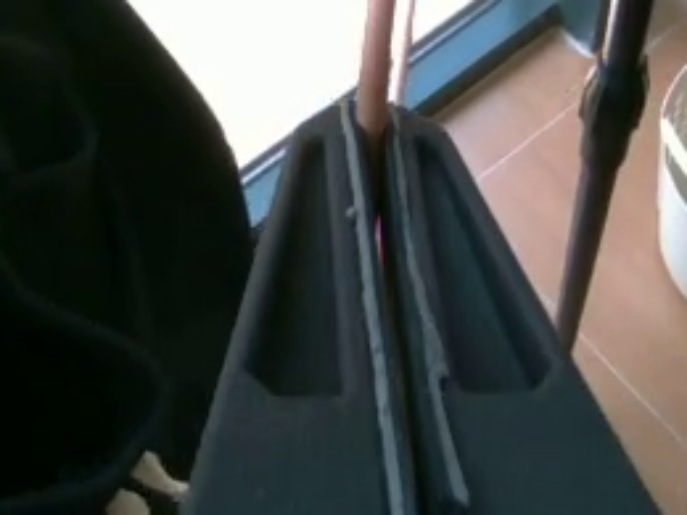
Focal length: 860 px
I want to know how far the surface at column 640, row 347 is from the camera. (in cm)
About 121.5 centimetres.
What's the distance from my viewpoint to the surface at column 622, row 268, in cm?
About 126.2 centimetres.
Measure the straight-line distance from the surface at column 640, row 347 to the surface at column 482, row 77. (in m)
About 0.511 metres.
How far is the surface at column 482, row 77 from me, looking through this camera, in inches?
About 56.5 inches.
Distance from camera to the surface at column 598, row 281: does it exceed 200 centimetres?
No.
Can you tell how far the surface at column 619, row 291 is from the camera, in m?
About 1.249 metres.
